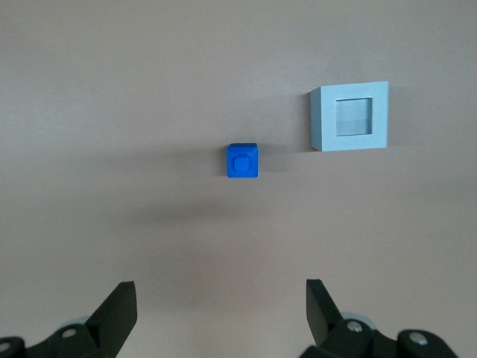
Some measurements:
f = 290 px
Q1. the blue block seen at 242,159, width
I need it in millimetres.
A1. 46 millimeters

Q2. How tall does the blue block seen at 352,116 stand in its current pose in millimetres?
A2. 83 millimeters

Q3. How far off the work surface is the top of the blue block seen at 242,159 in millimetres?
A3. 82 millimeters

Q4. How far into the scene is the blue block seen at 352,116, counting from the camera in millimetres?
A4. 407 millimeters

